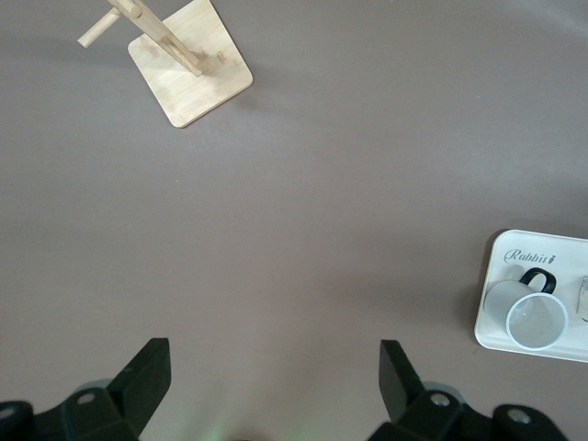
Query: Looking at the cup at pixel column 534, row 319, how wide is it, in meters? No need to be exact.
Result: 0.09 meters
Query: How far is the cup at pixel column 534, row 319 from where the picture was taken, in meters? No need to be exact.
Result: 0.60 meters
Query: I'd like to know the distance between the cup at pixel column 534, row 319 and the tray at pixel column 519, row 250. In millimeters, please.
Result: 118 millimeters
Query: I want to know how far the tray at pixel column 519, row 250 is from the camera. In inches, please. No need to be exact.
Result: 24 inches
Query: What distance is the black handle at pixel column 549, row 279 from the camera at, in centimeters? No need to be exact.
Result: 57 centimeters
